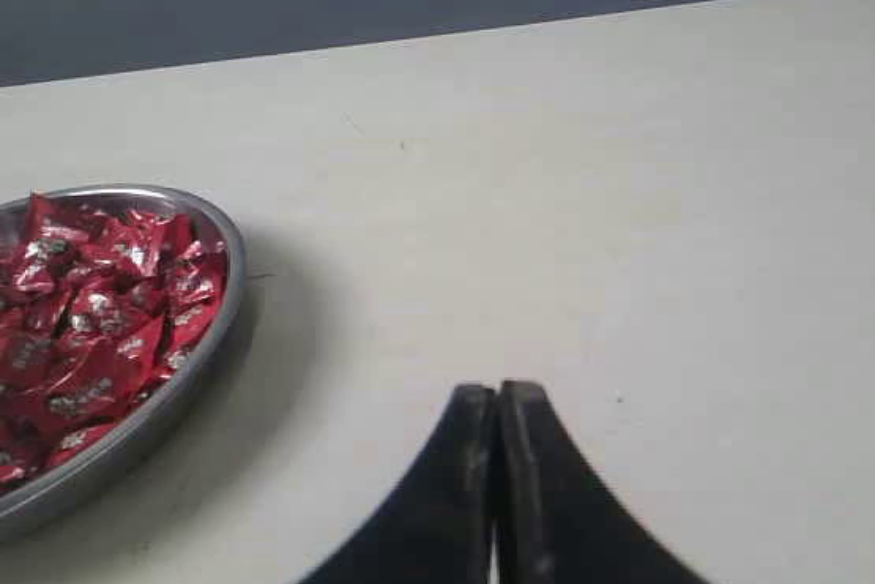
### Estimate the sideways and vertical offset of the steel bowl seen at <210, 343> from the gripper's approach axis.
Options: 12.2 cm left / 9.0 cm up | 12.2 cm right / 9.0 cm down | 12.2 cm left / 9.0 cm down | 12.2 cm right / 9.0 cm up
12.2 cm left / 9.0 cm down

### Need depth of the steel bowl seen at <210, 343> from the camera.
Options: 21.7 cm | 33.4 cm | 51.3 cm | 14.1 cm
33.4 cm

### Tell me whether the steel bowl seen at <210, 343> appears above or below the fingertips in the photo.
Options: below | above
above

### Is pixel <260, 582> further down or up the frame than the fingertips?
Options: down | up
down

